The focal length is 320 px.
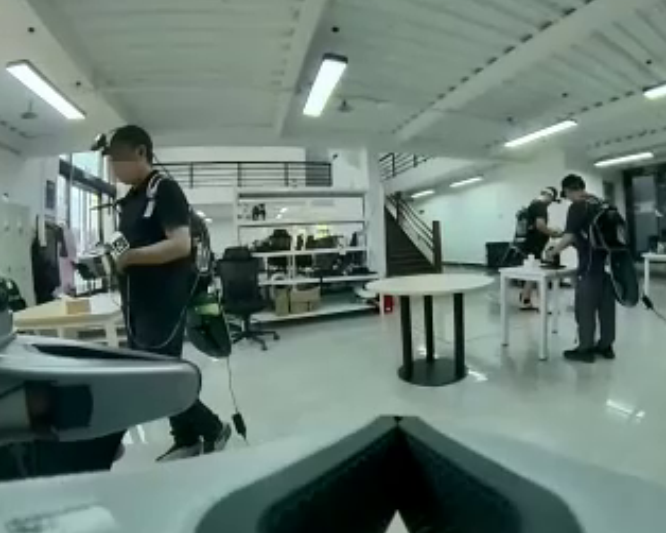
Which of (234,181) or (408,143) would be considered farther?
(234,181)

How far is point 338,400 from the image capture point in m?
2.141

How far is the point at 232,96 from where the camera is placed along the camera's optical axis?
346.2cm

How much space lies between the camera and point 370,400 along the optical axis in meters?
2.090

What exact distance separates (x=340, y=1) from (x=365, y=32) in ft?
1.485

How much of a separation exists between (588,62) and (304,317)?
15.711ft

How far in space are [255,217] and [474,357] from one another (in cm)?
315.6

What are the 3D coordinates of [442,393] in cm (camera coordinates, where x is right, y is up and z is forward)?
(72.1, -88.2, 202.6)

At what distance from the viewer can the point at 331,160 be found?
17.569 ft

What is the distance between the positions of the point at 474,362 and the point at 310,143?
3700 mm

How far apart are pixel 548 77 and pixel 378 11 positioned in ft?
7.063

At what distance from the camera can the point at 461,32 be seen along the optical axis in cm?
223.9

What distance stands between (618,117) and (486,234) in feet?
8.892

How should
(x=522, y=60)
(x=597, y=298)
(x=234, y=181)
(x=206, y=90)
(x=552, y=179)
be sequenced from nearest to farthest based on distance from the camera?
(x=597, y=298), (x=522, y=60), (x=206, y=90), (x=552, y=179), (x=234, y=181)

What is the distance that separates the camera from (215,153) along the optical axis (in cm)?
548.9

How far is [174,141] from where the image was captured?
167.55 inches

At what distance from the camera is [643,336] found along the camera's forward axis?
221.0cm

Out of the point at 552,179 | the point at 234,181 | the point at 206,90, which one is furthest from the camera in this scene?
the point at 234,181

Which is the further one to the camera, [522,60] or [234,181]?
[234,181]

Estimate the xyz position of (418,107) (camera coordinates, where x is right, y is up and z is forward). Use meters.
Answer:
(1.062, 2.091, 3.811)

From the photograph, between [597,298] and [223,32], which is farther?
[223,32]

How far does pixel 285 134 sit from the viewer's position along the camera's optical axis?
4512mm

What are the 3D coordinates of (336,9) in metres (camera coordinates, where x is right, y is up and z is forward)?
(-0.055, 1.947, 2.075)
